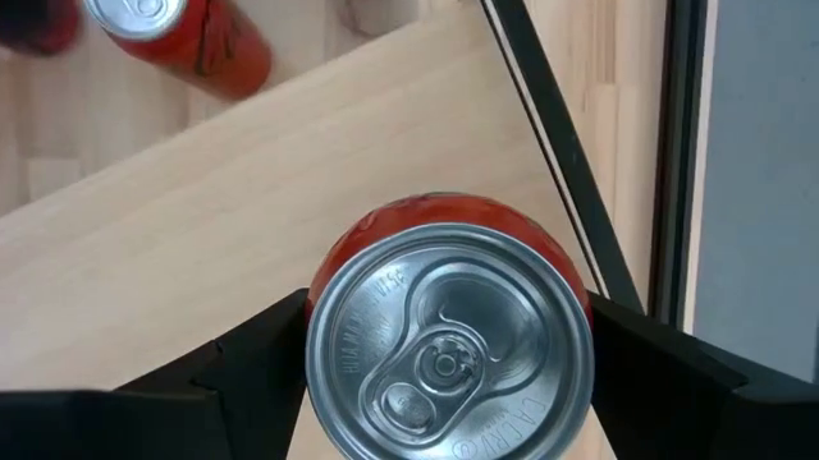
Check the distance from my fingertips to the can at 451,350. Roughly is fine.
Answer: About 0.03 meters.
